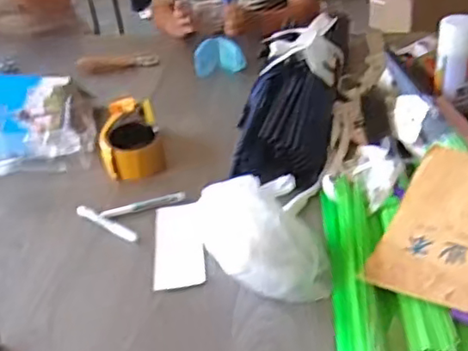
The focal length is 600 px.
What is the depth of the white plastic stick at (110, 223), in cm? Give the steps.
Endpoints: (76, 208), (138, 240)
Real size: about 9.9 cm
Apparent size = sqrt((138 - 76)^2 + (240 - 208)^2) = 70 px
Distance = focal length * real size / apparent size = 600 * 9.9 / 70 = 84.9 cm
